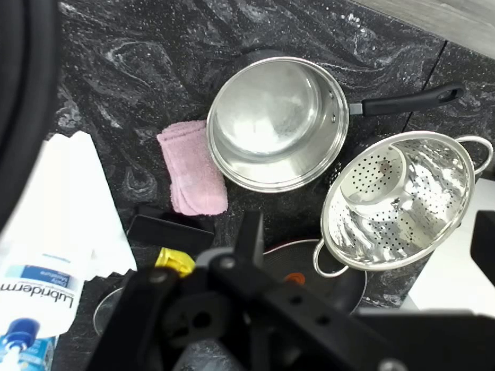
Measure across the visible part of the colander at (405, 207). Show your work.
Physical size ~ 18.9 cm
Edge pixels: (338, 175), (452, 231)
Apparent size = sqrt((452 - 338)**2 + (231 - 175)**2) = 127 px
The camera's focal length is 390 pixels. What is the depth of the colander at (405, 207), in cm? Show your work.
Distance = focal length * physical size / apparent size = 390 * 18.9 / 127 = 58.0 cm
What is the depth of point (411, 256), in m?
0.630
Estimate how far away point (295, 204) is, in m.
0.666
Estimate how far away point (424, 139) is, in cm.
53.0
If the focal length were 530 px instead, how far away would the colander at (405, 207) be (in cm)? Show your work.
Distance = focal length * physical size / apparent size = 530 * 18.9 / 127 = 78.9 cm
